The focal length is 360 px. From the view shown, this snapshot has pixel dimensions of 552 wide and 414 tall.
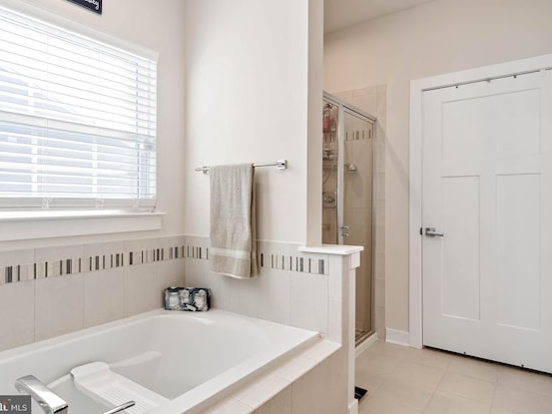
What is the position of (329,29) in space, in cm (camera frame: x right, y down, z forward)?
(49, -162, 326)

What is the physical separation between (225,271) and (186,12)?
1.71 m

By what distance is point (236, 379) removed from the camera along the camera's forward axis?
1.34 metres

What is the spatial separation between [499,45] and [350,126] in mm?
1154

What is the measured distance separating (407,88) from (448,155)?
2.10ft

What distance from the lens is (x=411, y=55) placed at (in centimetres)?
286

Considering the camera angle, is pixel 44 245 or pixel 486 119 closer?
pixel 44 245

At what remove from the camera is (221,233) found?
6.88 feet

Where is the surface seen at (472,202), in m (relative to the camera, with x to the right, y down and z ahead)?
(1.44, -0.04, 2.61)

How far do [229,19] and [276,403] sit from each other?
6.73ft

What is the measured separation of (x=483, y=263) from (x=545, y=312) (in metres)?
0.46

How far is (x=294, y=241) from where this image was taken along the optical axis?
1925 millimetres

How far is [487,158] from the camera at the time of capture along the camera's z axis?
8.36 feet

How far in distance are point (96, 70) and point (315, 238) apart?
58.2 inches

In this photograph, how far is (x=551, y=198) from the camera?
233 centimetres

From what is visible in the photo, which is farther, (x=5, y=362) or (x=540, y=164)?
(x=540, y=164)

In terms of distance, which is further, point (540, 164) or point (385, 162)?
point (385, 162)

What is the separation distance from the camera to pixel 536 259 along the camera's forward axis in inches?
93.6

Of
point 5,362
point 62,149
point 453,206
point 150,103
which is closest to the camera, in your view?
point 5,362

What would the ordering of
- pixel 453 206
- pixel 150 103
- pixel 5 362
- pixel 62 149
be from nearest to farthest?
pixel 5 362, pixel 62 149, pixel 150 103, pixel 453 206

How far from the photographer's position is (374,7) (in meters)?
2.87

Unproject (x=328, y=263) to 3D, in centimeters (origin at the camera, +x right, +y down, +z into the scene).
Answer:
(27, 29, 181)

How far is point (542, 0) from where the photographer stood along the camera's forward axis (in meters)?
2.34
